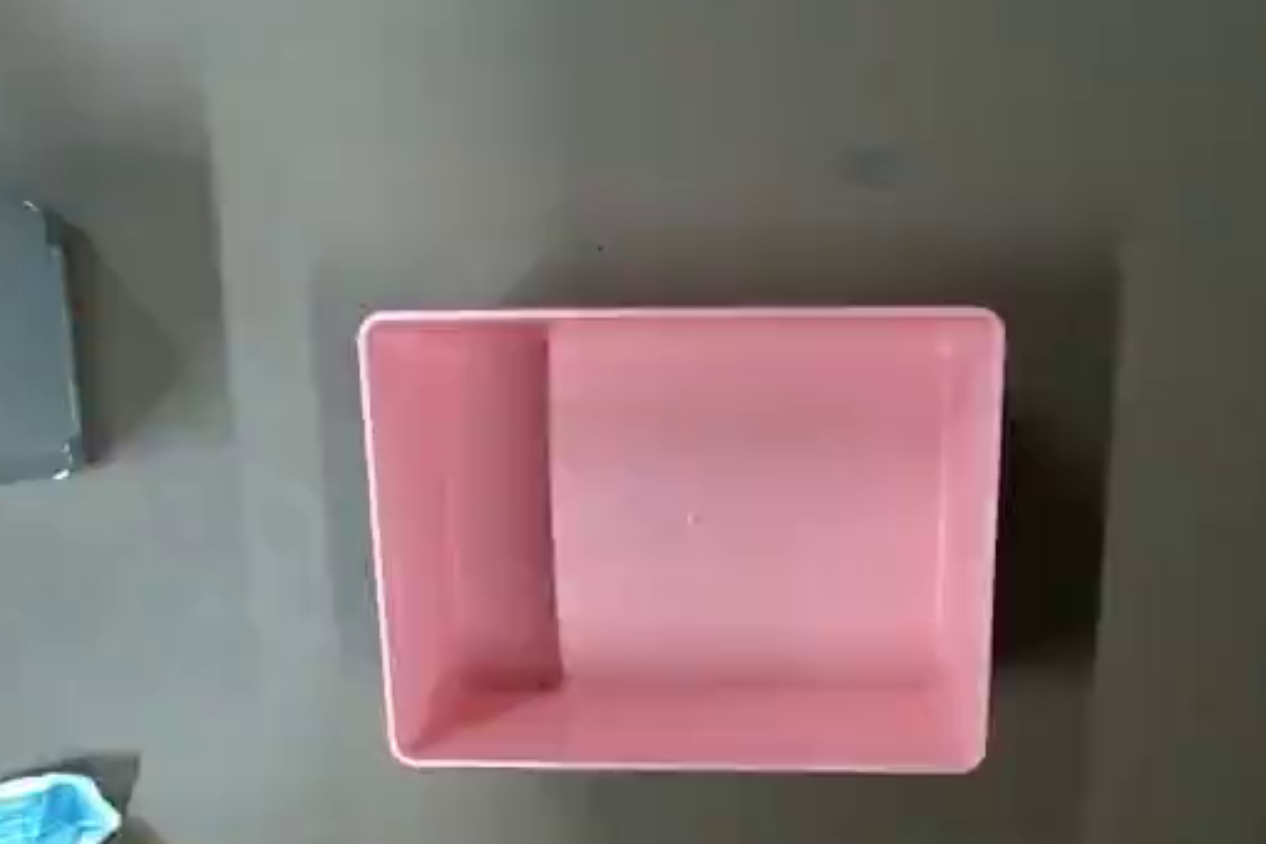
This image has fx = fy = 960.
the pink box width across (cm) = 32.2
